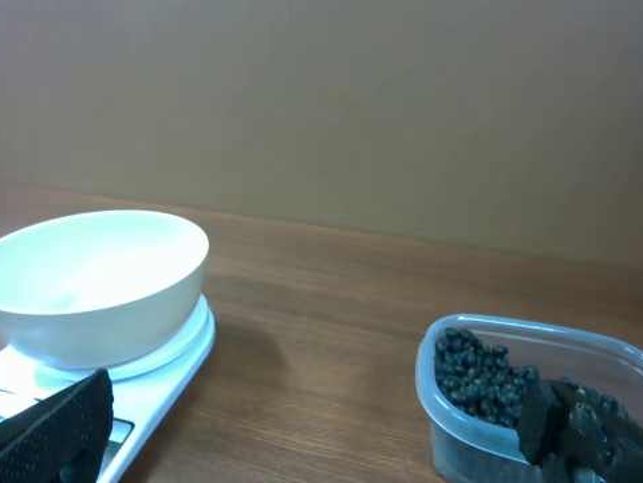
**Question:** Suppose the image is cut in two down the middle and only the left piece is saved. Is the part of the white scale at [14, 381] in the saved piece?
**Answer:** yes

**Question:** With 12 o'clock as straight ahead, which is closer to the direction of the white scale at [14, 381] for a viewer in front of the camera looking back at it: 3 o'clock or 9 o'clock?
**Answer:** 3 o'clock

